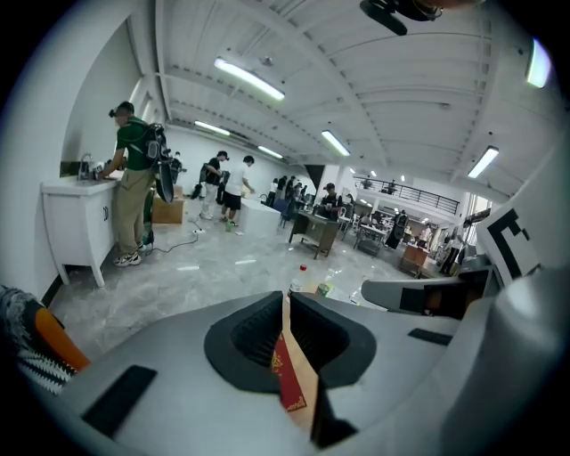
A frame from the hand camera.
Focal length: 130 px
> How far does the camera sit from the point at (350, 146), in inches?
133.0 inches.
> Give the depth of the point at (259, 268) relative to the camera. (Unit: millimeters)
1720 millimeters.
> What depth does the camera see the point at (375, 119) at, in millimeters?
1899 millimeters.
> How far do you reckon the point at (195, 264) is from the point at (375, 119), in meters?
3.759 meters.
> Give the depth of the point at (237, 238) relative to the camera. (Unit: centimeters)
242.9 centimeters.
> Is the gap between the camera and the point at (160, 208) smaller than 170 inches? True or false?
True.
